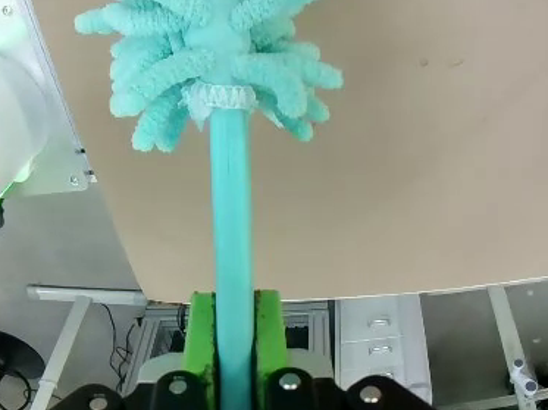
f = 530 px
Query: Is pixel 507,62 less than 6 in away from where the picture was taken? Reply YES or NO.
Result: NO
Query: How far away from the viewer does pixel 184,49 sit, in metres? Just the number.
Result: 0.119
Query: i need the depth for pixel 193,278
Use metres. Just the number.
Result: 0.483
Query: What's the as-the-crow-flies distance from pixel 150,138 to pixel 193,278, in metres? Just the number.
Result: 0.366
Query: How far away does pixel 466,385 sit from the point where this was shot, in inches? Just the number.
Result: 78.7
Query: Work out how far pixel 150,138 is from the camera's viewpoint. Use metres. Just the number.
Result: 0.130
